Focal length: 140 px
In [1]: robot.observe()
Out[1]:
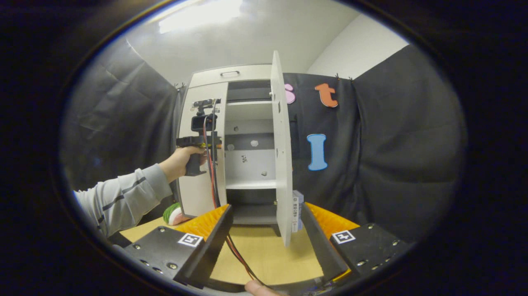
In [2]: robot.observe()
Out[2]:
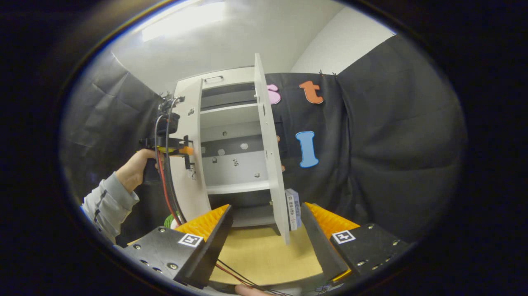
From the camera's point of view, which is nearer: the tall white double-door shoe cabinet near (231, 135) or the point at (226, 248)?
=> Between the tall white double-door shoe cabinet near (231, 135) and the point at (226, 248), the one more in the foreground is the point at (226, 248).
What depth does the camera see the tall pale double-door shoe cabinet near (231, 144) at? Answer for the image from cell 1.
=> The distance between the lens and the tall pale double-door shoe cabinet near (231, 144) is 0.905 metres.
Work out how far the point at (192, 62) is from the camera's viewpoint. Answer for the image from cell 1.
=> Relative to the camera, the point at (192, 62) sits at a depth of 1.362 metres.
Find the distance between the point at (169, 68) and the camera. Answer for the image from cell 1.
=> The camera depth at the point at (169, 68) is 1.272 metres.
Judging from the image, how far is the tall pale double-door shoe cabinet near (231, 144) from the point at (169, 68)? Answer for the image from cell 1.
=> The vector from the tall pale double-door shoe cabinet near (231, 144) to the point at (169, 68) has a length of 1.959 metres.
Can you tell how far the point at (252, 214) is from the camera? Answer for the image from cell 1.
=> The distance from the camera to the point at (252, 214) is 0.725 metres.
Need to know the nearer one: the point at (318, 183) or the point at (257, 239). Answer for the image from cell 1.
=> Comparing the point at (318, 183) and the point at (257, 239), the smaller distance from the camera belongs to the point at (257, 239).
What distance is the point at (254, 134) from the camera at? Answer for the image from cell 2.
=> Measured from the camera, the point at (254, 134) is 0.913 metres away.
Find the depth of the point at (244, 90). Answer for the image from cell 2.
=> From where the picture was taken, the point at (244, 90) is about 0.734 metres away.
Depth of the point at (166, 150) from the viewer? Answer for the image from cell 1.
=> From the lens, the point at (166, 150) is about 0.770 metres away.
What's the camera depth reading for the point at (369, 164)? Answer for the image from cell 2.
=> Relative to the camera, the point at (369, 164) sits at a depth of 0.777 metres.
